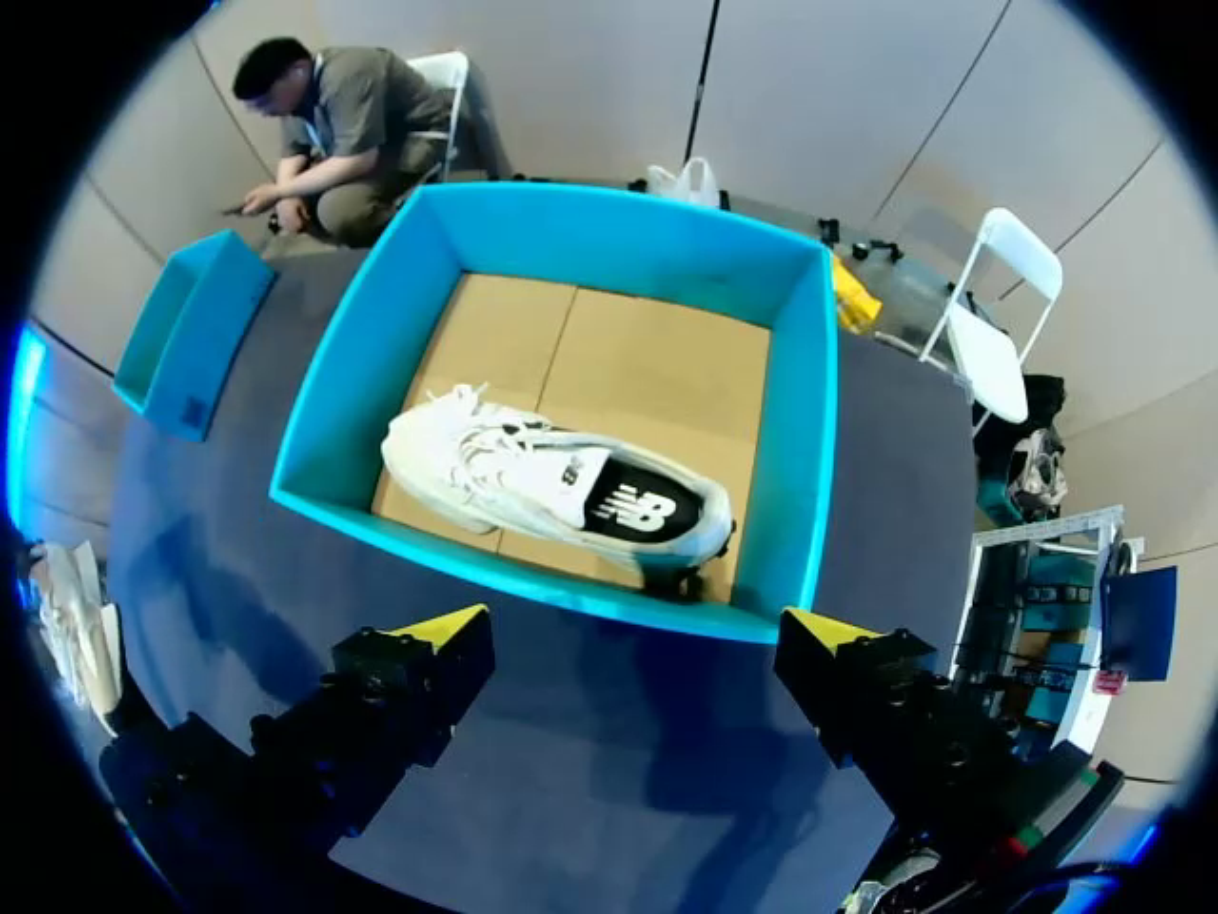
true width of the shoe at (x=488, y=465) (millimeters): 72
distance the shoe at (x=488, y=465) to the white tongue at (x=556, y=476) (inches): 2.2
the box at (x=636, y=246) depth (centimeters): 32.2
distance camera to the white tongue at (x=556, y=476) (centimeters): 24.3
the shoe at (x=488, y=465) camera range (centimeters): 25.9
